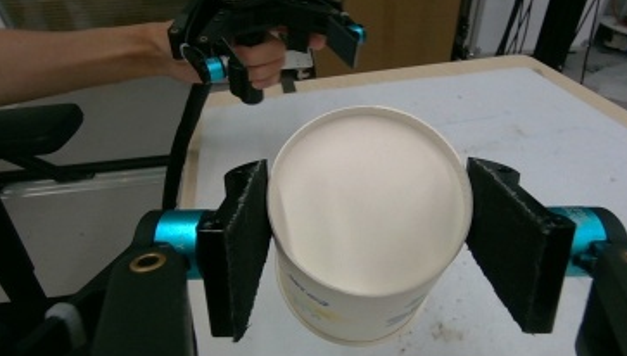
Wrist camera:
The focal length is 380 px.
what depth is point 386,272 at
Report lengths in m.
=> 0.087 m
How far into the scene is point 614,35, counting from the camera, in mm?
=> 2310 mm
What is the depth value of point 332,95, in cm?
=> 53.5 cm
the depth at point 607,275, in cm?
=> 6.0 cm
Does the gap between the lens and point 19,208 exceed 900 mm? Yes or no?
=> yes
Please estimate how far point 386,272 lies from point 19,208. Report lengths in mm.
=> 1626 mm
